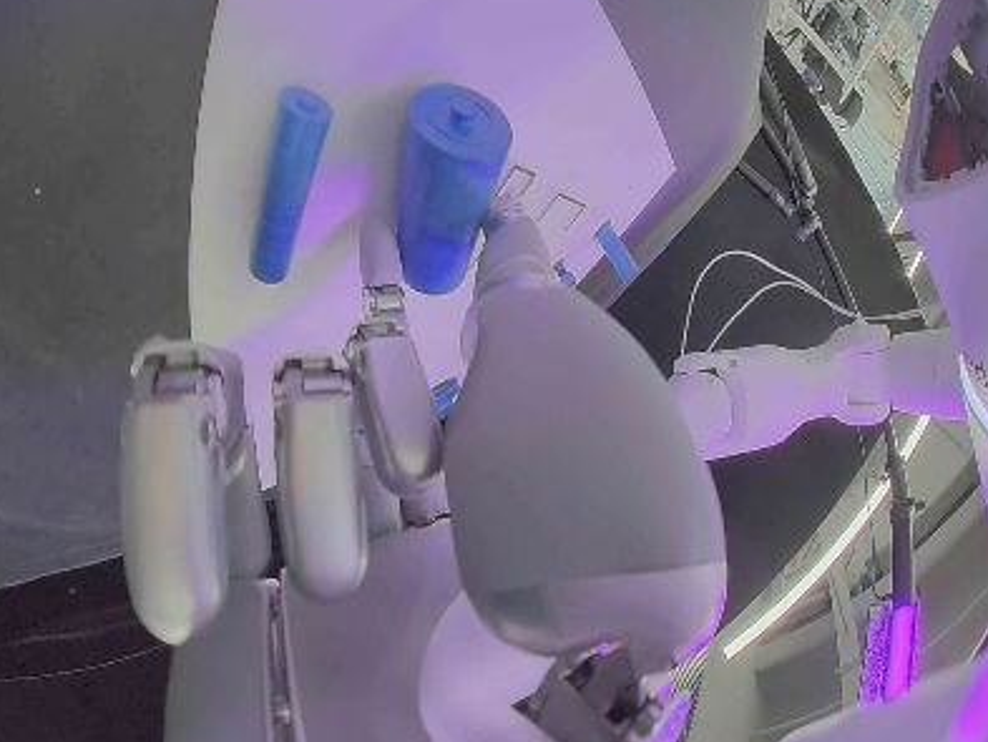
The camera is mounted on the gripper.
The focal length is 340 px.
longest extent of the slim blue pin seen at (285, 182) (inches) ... 1.9
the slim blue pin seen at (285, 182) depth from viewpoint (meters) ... 0.079
